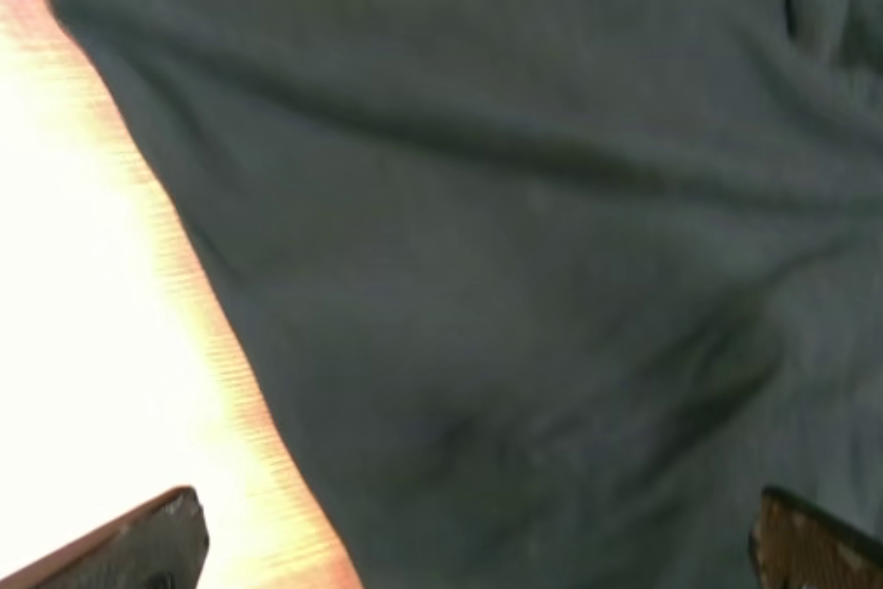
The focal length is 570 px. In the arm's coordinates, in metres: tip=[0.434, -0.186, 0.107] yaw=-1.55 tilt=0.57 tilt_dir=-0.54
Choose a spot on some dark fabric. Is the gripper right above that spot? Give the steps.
Dark fabric: at (615, 243)
Going straight down, the gripper lands at: (376, 413)
Error right in the image ≈ 0.099 m
Error up in the image ≈ 0.068 m
Image right, in the arm's axes = (cos(yaw), sin(yaw)) = (cos(-1.55), sin(-1.55)) = (0.021, -1.000)
Image up, in the arm's axes = (-sin(yaw), cos(yaw)) = (1.000, 0.021)
Move = error right · image right + error up · image up = 0.099 · (0.021, -1.000) + 0.068 · (1.000, 0.021) = (0.070, -0.098) m
Goal = tip + move = (0.434, -0.186) + (0.070, -0.098) = (0.504, -0.284) m
Length of the move = √(0.070² + (-0.098)²) = 0.120 m
Lined up (within 0.02 m)? 0.120 ≥ 0.02, so no
